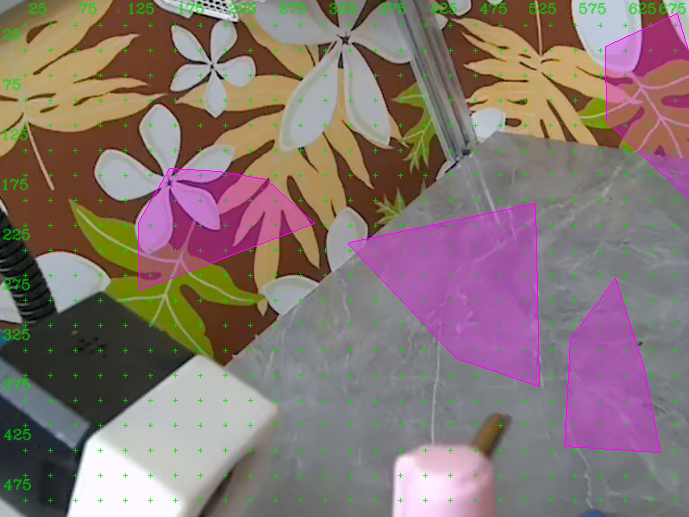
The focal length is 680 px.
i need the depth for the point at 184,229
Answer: 30.7 inches
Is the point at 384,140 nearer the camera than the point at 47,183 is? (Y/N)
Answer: N
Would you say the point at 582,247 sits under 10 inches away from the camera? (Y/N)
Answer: N
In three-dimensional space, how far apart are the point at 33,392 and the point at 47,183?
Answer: 24.6 inches
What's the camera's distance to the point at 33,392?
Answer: 4.6 inches
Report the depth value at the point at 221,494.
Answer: 4.8 inches
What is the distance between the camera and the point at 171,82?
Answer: 28.9 inches
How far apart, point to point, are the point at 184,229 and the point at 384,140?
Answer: 11.4 inches
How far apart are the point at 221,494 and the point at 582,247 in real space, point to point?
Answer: 23.1 inches
